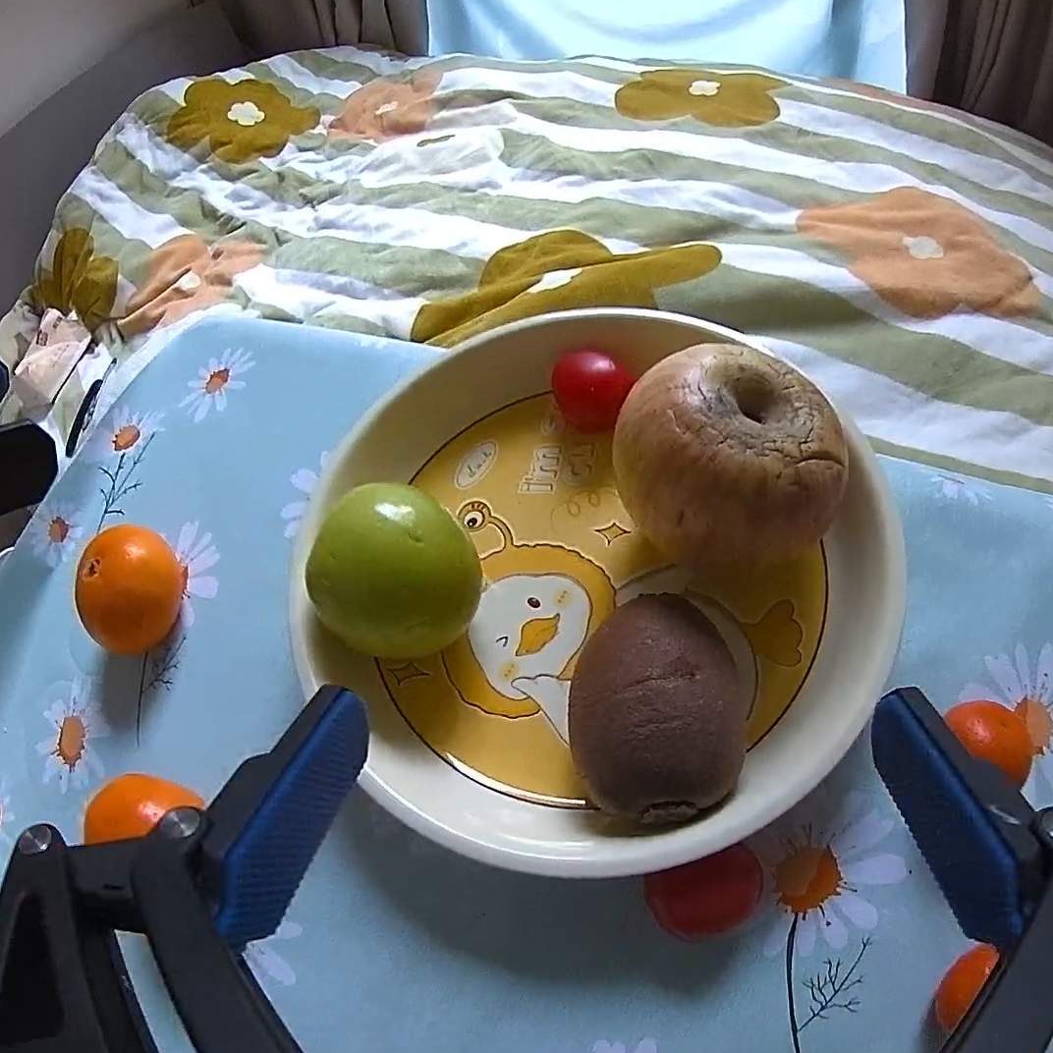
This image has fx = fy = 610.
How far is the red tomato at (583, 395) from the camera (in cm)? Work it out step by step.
Actual span ≈ 3.0 cm
Endpoints: (569, 425), (604, 354)
Span in pixels = sqrt((604 - 569)^2 + (425 - 354)^2) = 79 px
Distance from the camera = focal length * actual span / span in pixels = 610 * 3.0 / 79 = 23.2 cm
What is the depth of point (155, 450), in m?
0.269
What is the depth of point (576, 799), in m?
0.167
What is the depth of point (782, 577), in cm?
19.9
